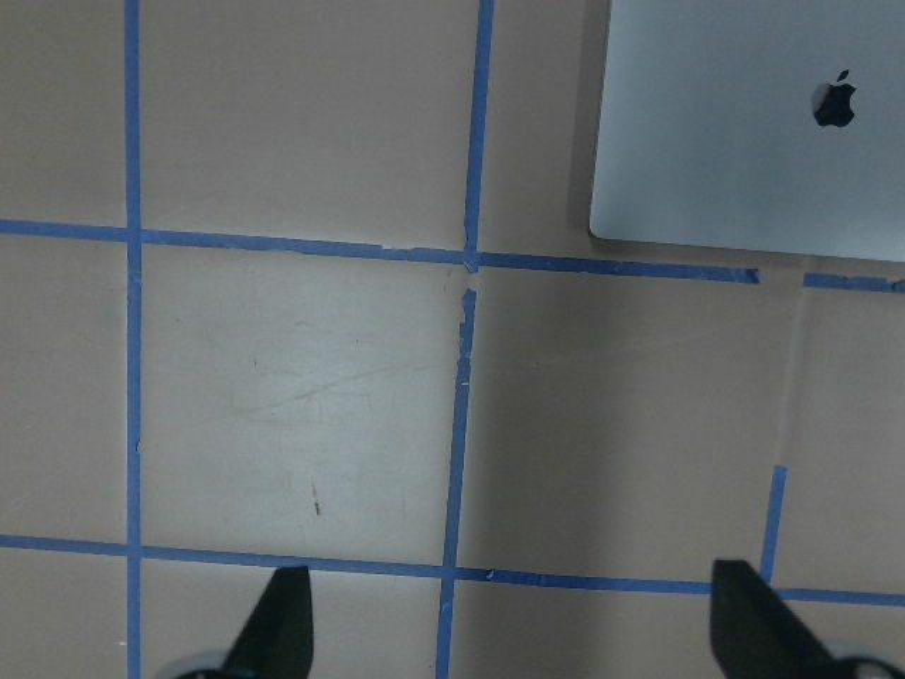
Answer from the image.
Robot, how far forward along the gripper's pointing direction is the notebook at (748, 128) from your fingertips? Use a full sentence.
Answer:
The notebook at (748, 128) lies ahead of the gripper tips, along the gripper axis, by 31.0cm.
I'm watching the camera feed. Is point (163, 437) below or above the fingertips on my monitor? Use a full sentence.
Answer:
In the photo, point (163, 437) is above the fingertips.
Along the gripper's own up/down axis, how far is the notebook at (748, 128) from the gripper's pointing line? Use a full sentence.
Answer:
Relative to where the jaws point in the wrist view, the notebook at (748, 128) is 17.0cm up.
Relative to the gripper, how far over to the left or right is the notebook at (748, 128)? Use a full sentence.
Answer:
Seen from the wrist camera, the notebook at (748, 128) is offset from the fingertips by 18.5cm right.
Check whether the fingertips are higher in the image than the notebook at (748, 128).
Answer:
No.
